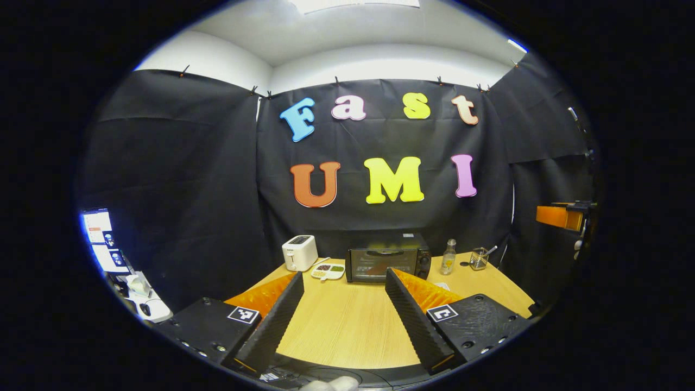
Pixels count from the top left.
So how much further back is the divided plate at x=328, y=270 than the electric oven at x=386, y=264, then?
14.4 centimeters
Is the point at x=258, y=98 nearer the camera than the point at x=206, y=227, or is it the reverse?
the point at x=206, y=227
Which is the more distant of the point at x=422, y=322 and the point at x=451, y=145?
the point at x=451, y=145
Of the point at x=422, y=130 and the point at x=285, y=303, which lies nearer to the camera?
the point at x=285, y=303
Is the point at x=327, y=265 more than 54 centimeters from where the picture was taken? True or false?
true
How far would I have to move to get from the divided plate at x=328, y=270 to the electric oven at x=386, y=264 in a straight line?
28.8 centimeters
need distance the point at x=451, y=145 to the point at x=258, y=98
130.3 centimeters
